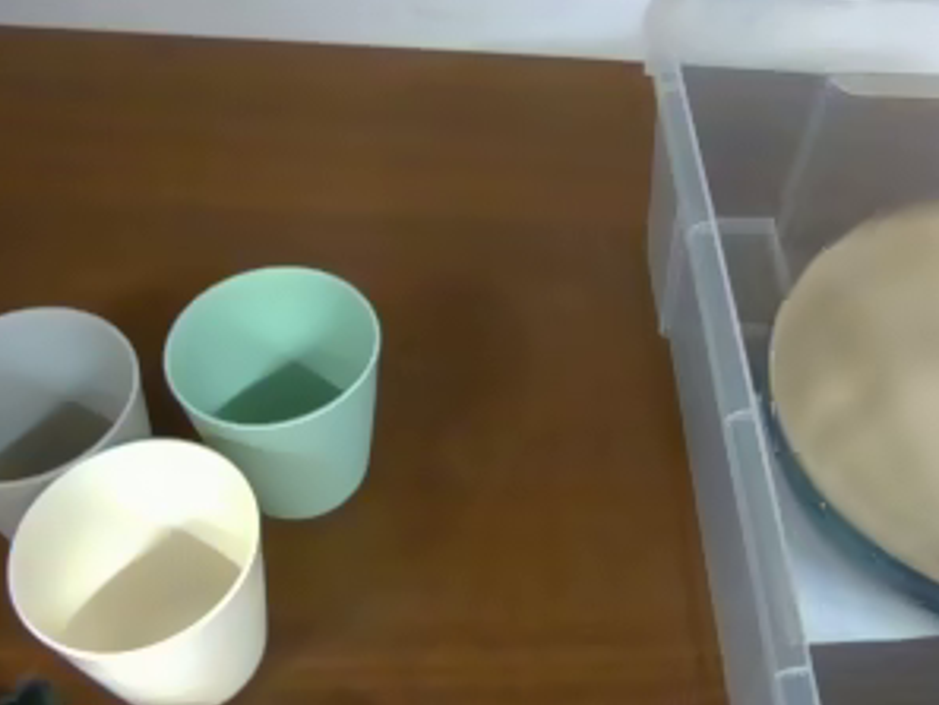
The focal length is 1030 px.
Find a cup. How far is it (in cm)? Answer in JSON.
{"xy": [273, 346], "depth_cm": 41.9}
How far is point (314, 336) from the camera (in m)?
0.418
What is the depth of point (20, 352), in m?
0.380
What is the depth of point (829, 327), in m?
0.454
